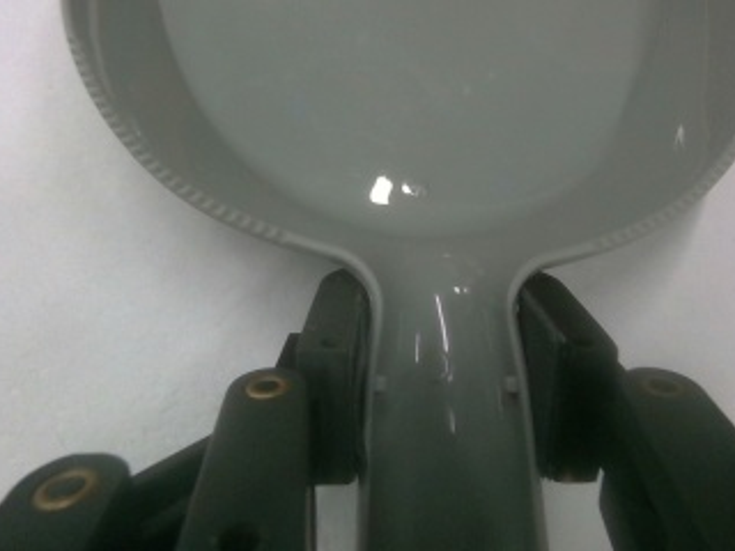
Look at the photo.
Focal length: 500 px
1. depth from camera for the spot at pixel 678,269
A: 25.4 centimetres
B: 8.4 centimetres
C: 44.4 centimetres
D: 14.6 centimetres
D
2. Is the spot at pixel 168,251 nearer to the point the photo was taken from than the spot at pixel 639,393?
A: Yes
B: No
B
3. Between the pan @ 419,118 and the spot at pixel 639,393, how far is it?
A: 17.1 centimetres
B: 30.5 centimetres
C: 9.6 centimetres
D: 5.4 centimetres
C
